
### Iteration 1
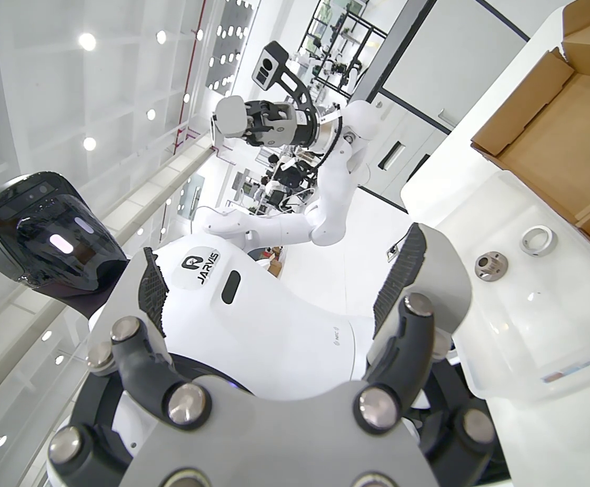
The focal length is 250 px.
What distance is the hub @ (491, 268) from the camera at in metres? 0.438 m or so.
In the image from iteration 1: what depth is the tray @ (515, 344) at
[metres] Estimated at 0.371 m.
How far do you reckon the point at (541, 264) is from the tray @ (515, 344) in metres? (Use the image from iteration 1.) Looks like 0.129 m.

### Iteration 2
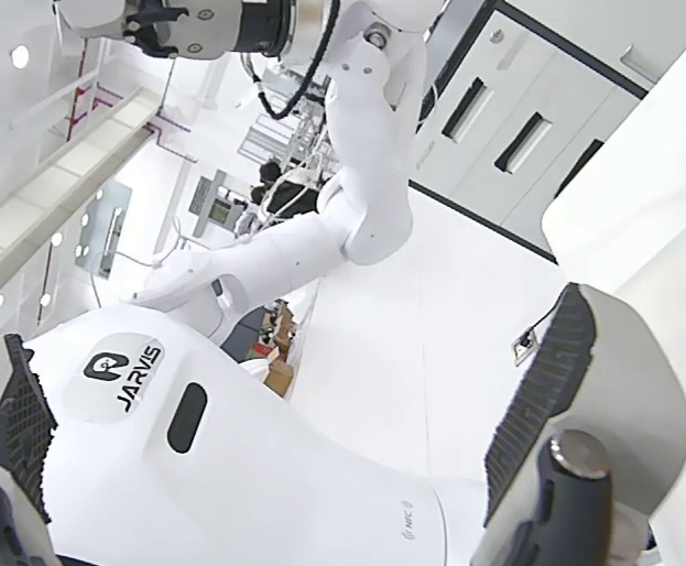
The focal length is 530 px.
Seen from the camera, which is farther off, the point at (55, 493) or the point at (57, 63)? The point at (57, 63) is the more distant one.
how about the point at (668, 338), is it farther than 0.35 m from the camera Yes
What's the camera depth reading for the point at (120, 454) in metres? The point at (120, 454) sits about 0.366 m away.
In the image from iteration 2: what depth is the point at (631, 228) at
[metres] 0.698 m or so.

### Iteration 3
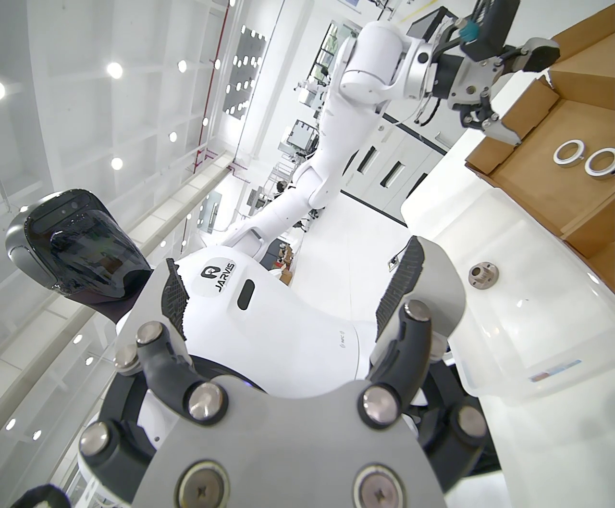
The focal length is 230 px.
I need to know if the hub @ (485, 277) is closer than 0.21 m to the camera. No

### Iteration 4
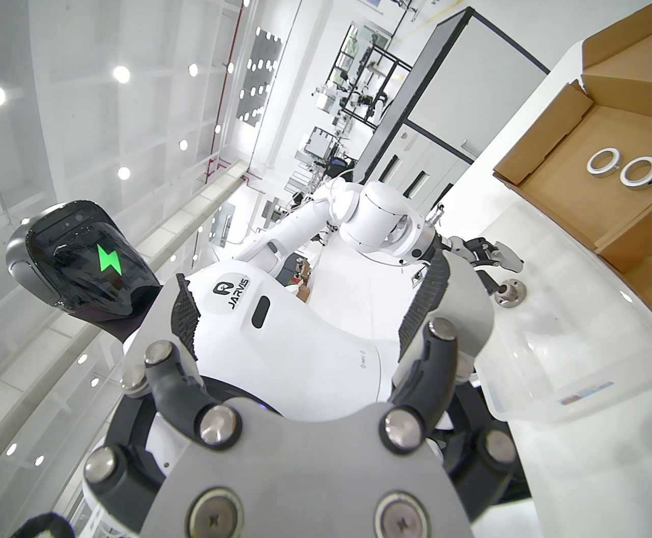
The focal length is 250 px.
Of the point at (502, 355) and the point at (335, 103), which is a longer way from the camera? The point at (335, 103) is more distant.
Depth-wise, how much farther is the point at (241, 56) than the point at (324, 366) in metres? By about 4.422 m.
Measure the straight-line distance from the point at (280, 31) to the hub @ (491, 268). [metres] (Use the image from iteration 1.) Somewhere around 5.743 m.
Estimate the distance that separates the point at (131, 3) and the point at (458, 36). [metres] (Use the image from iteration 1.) Just about 4.933 m.

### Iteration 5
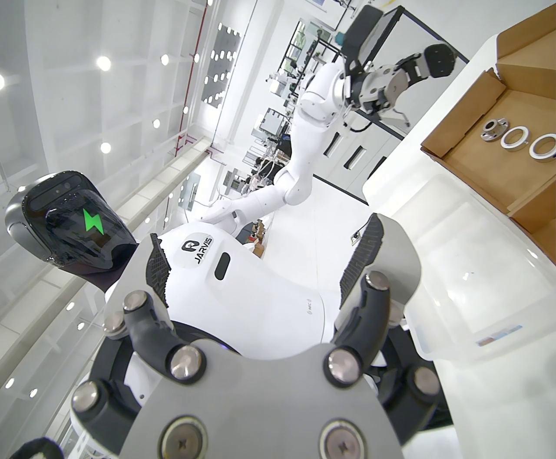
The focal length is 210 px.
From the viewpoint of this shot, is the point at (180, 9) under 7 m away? Yes
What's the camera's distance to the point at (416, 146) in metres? 0.651 m or so.
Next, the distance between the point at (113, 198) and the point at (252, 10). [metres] approx 5.073 m
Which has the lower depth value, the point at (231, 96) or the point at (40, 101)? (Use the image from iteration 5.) The closer one is the point at (40, 101).
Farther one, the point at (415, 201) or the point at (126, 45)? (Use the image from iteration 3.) The point at (126, 45), it's more distant.
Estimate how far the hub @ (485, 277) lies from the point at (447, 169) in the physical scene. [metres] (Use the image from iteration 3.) My estimate is 0.431 m.
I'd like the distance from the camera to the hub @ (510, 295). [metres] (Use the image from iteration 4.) It's roughly 0.422 m from the lens.
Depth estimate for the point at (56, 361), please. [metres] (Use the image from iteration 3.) Approximately 3.410 m.
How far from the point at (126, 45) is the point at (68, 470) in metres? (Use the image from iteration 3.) Straight line: 6.917 m.
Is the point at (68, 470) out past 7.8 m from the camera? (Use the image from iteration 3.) No
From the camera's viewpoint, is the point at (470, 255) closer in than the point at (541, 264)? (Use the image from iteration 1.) No
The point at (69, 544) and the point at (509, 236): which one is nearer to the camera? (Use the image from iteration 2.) That would be the point at (69, 544).
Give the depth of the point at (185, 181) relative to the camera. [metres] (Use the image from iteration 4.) Depth: 5.284 m.
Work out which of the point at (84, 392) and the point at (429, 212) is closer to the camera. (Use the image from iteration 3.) The point at (429, 212), it seems.
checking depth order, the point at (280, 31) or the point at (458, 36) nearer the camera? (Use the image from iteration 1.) The point at (458, 36) is closest.
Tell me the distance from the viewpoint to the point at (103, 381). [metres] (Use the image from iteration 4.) I'd estimate 4.109 m.
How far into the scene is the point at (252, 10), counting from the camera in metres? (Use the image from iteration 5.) Looks like 4.164 m.
